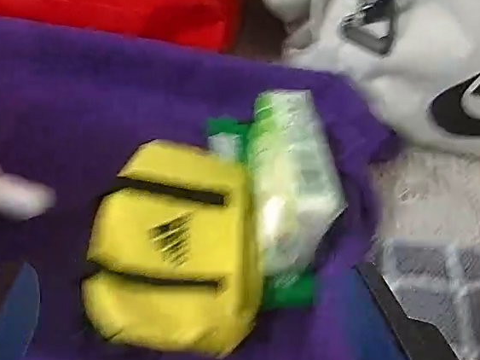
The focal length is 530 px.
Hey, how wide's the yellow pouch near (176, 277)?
Roughly 7.9 cm.
